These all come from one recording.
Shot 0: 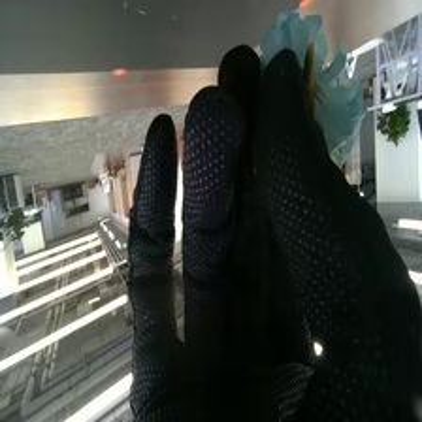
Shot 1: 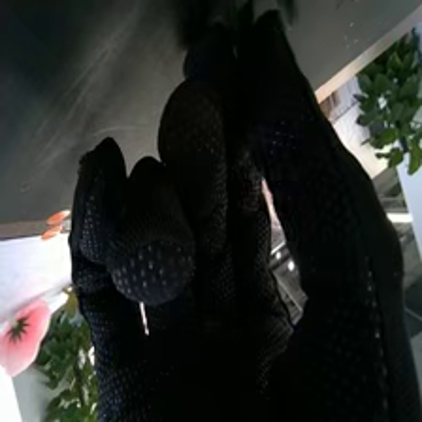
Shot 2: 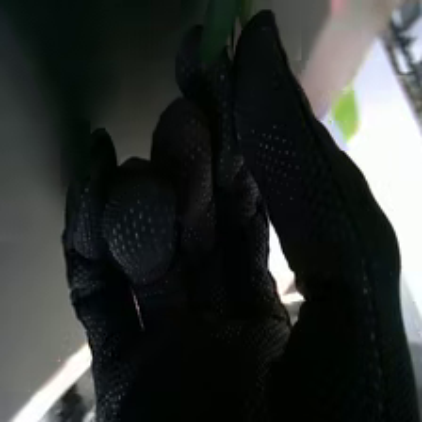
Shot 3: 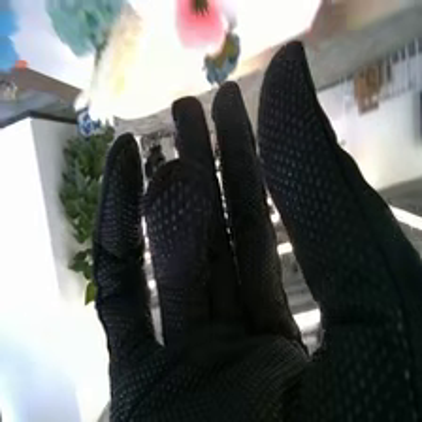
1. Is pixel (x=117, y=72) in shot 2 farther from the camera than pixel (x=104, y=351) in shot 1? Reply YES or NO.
YES
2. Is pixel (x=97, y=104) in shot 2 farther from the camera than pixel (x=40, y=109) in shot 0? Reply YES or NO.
NO
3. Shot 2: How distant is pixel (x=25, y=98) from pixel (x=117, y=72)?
roughly 4.3 cm
